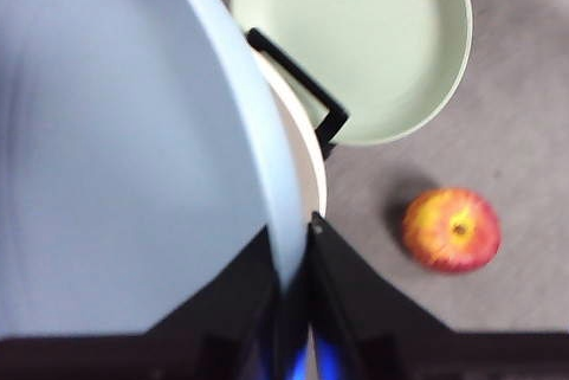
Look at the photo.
1. Suppose the apple moved straight down the image without any sideways drift. Would it end up in the right half of the frame?
yes
2. Which side of the apple would you tap to send it toward the middle of the picture, right or left?
right
